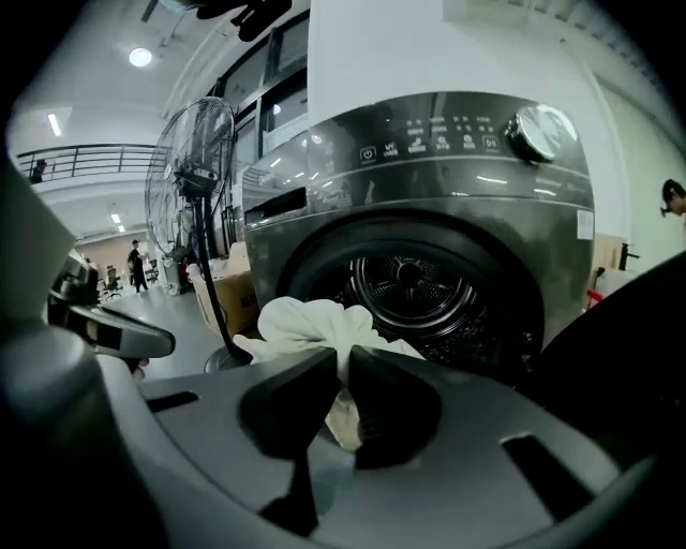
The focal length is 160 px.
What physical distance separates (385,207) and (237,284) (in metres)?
1.17

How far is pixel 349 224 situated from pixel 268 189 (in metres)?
0.17

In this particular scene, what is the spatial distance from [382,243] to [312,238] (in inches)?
3.86

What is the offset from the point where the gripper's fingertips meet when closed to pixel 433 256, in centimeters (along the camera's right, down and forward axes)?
(10.1, -6.6, 5.9)

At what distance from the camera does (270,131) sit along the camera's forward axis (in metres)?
1.48

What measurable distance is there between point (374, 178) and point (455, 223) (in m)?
0.10

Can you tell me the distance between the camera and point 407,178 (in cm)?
15.0

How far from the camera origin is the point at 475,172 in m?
0.12

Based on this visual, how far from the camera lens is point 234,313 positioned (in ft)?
3.14

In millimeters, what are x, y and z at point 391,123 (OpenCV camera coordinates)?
(48, -159, 140)

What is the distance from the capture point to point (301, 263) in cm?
24.5

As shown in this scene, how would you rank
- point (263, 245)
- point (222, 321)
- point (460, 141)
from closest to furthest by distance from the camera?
1. point (460, 141)
2. point (263, 245)
3. point (222, 321)

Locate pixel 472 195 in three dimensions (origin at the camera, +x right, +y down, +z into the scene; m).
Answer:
(0.122, -0.071, 0.128)

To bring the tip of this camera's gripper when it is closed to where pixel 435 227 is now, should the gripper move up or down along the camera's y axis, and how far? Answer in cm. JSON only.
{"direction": "up", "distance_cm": 9.5}

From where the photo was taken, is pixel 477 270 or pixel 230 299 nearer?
pixel 477 270

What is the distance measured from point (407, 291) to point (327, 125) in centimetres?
64.2

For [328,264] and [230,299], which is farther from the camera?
[230,299]

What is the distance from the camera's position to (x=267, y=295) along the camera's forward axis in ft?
1.04

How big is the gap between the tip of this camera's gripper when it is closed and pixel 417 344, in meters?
0.65

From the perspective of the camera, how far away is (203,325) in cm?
119.1

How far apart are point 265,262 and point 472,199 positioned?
0.33m

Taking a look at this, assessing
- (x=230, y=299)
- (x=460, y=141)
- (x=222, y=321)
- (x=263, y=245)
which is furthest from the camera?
(x=230, y=299)

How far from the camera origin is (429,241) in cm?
16.0

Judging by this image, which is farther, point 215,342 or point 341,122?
point 215,342

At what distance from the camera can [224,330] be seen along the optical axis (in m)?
0.73

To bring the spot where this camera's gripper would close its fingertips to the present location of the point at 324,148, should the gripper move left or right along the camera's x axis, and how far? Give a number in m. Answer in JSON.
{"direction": "left", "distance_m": 0.024}

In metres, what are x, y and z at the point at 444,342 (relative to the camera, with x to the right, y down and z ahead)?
(0.385, 0.298, 0.560)
